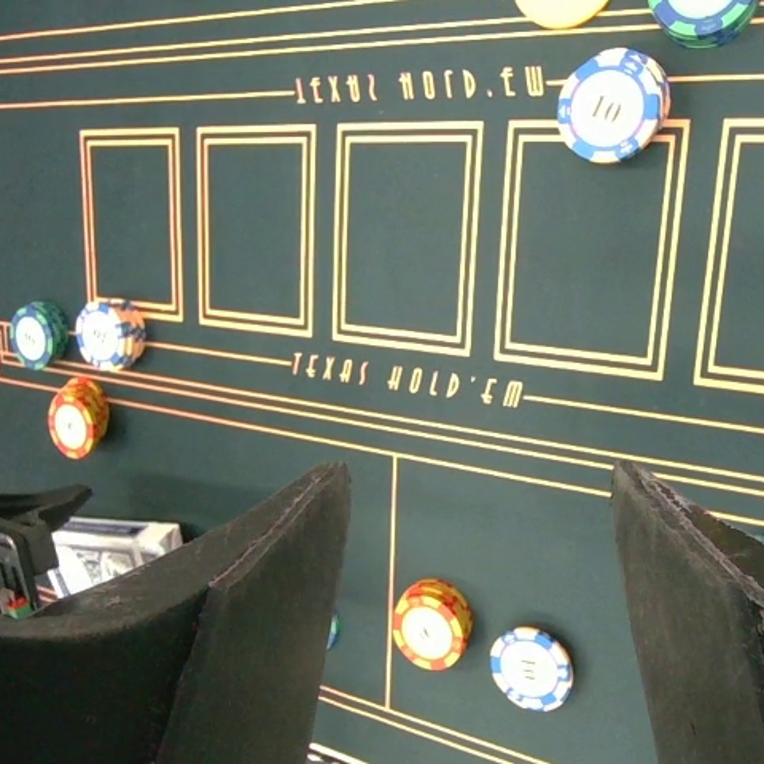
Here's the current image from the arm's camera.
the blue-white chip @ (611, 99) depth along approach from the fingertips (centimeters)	18.2
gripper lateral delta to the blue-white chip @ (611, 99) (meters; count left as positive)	-0.052
